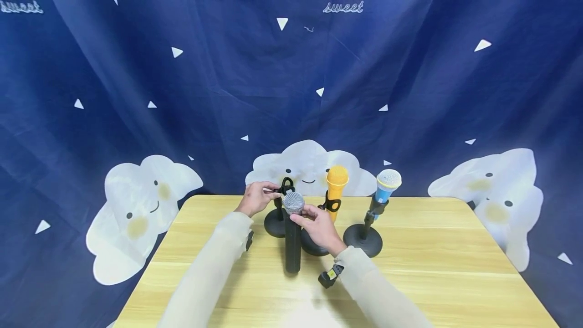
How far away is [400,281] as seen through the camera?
1.756 ft

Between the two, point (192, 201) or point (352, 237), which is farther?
point (192, 201)

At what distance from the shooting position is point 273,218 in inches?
27.47

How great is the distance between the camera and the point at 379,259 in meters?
0.59

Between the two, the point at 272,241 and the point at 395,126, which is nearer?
the point at 395,126

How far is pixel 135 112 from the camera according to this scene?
22.70 inches

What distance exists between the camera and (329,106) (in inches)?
20.86

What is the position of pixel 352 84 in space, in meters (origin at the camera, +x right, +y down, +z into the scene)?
(0.135, -0.202, 0.489)

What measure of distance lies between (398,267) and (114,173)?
77.6cm

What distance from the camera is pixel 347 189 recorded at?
2.539 feet

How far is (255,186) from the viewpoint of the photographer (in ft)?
1.75

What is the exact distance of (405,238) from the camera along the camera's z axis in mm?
629

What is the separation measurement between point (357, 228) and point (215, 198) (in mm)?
517

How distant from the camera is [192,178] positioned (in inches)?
32.84

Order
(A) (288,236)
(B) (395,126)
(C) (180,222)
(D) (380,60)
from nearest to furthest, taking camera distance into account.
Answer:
(D) (380,60) < (A) (288,236) < (B) (395,126) < (C) (180,222)

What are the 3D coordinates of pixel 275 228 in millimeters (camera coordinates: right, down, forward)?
(-58, 228, 677)

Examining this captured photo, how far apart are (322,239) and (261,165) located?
35.1cm

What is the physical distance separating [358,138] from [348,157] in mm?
79

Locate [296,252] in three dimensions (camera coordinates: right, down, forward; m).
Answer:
(0.006, 0.240, 0.520)

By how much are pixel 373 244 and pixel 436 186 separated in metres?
0.32

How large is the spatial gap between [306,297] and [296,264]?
0.310ft

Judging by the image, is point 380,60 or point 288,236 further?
point 288,236

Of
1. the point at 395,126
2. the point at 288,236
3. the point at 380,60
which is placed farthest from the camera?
the point at 395,126
